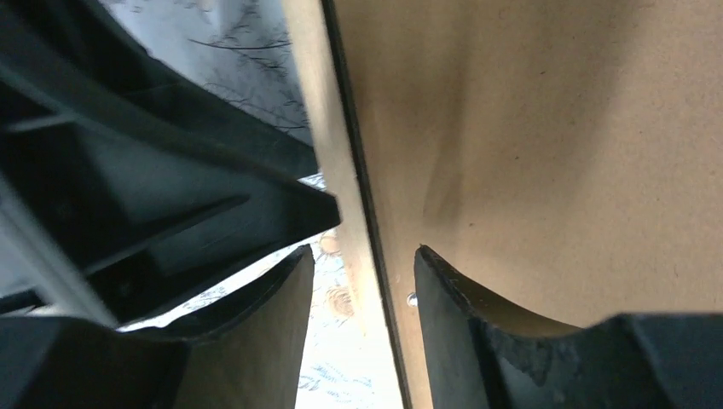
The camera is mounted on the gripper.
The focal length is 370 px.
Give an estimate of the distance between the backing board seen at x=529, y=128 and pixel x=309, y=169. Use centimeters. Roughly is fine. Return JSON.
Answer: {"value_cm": 10}
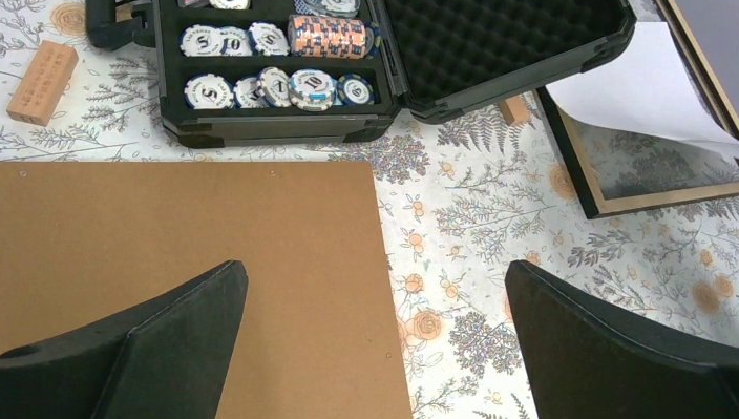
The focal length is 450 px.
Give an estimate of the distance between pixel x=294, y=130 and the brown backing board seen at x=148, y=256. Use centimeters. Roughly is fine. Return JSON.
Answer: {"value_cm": 16}
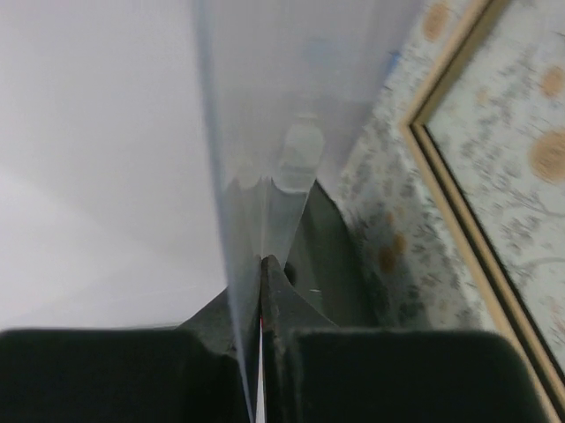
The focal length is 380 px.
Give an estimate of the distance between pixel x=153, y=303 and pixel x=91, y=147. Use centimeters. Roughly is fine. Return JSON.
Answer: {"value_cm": 53}
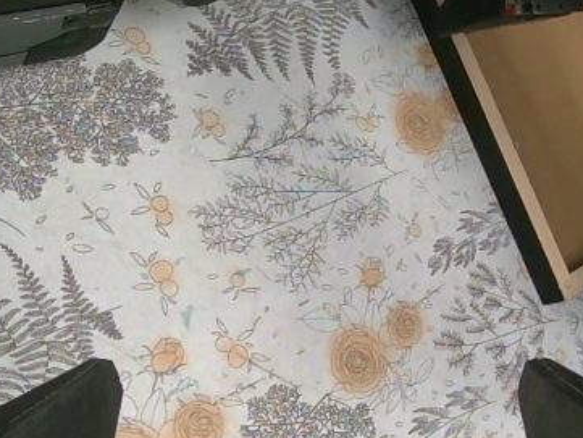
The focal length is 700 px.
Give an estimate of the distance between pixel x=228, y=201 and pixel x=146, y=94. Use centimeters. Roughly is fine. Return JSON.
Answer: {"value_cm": 7}
